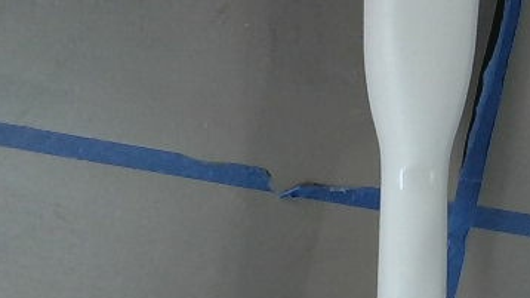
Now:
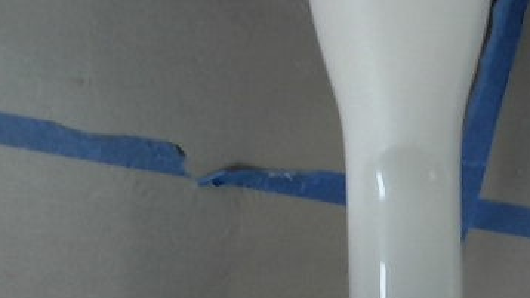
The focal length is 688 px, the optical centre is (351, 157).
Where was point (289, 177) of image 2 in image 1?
[344, 191]
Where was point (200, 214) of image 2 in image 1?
[280, 218]
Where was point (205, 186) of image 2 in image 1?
[285, 197]
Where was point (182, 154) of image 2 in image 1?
[269, 176]
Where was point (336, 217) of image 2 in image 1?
[373, 218]
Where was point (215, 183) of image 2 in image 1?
[292, 195]
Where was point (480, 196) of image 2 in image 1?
[477, 203]
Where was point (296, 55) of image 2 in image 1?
[350, 106]
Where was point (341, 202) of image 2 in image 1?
[376, 207]
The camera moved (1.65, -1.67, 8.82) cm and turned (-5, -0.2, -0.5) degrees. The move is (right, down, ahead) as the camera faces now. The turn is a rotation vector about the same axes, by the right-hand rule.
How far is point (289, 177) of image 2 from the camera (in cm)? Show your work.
Same point in image 1: (344, 191)
Lens distortion: small
Without the rotation = (344, 191) rotated by (5, 0.2, 0.5) degrees = (346, 131)
Shift in x = 346 - 289 = 57 px
Pixels from centre = 346 - 351 = -5 px
Depth = (focal length * move right - pixels from centre * move ahead) / shift = (688 * 1.65 - (-5) * 8.82) / 57 = (1135.2 - (-44.1)) / 57 = 1179.3 / 57 = 20.7 cm
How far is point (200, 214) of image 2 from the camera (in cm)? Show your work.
Same point in image 1: (280, 218)
Lens distortion: small
Without the rotation = (280, 218) rotated by (5, 0.2, 0.5) degrees = (282, 157)
Shift in x = 282 - 200 = 82 px
Pixels from centre = 282 - 351 = -69 px
Depth = (focal length * move right - pixels from centre * move ahead) / shift = (688 * 1.65 - (-69) * 8.82) / 82 = (1135.2 - (-608.58)) / 82 = 1743.78 / 82 = 21.3 cm
